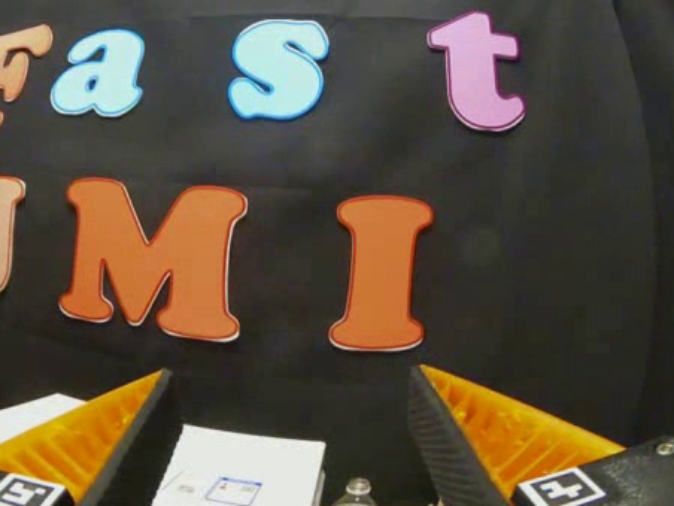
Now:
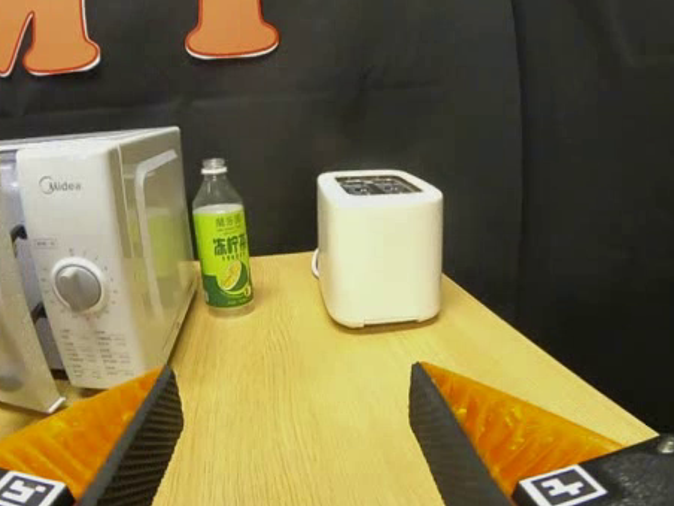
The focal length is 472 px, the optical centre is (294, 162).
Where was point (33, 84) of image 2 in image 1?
[164, 340]
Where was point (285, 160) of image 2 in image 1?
[411, 443]
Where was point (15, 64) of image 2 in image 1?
[147, 318]
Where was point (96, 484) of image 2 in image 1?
on the gripper
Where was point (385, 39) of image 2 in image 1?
[528, 333]
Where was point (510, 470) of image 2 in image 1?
on the gripper
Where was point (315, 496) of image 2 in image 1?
out of view
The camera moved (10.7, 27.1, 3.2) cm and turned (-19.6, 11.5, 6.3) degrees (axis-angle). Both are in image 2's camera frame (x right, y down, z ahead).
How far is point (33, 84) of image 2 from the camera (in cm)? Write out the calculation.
Match in image 1: (164, 340)
Lens distortion: too large to triangulate
Estimated depth ≈ 72.2 cm
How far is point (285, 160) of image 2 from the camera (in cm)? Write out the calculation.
Match in image 1: (411, 443)
Lens distortion: too large to triangulate
Estimated depth ≈ 78.7 cm
